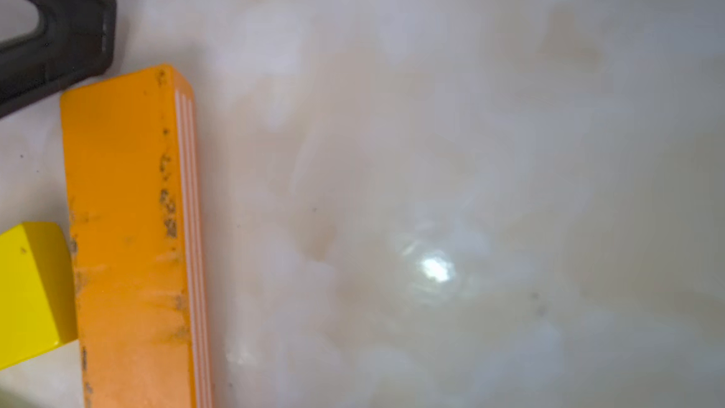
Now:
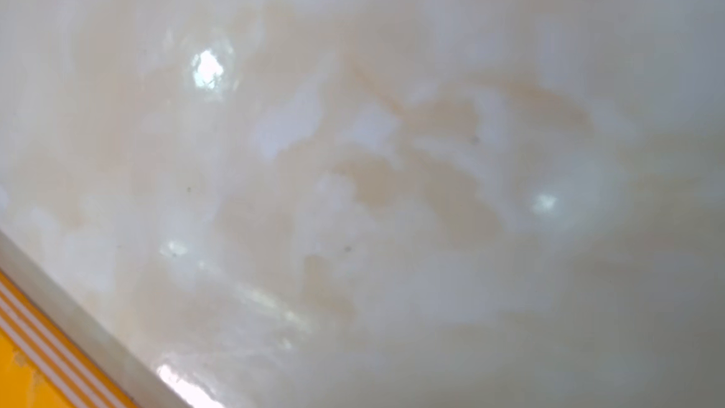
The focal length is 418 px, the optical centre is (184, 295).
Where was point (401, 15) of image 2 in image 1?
out of view
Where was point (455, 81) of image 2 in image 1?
out of view
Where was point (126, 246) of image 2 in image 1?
[322, 19]
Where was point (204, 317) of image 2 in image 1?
[412, 87]
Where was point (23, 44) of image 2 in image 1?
out of view
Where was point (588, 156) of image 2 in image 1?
out of view
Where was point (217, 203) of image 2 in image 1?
out of view
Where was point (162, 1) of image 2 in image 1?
out of view
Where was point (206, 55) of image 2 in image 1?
out of view
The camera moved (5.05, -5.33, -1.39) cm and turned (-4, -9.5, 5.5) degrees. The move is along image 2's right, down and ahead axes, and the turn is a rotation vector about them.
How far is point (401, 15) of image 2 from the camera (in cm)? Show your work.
In image 1: out of view, so can't triangulate
Estimated depth ~ 6.2 cm
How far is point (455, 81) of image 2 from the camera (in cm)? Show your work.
In image 1: out of view, so can't triangulate
Estimated depth ~ 6.1 cm
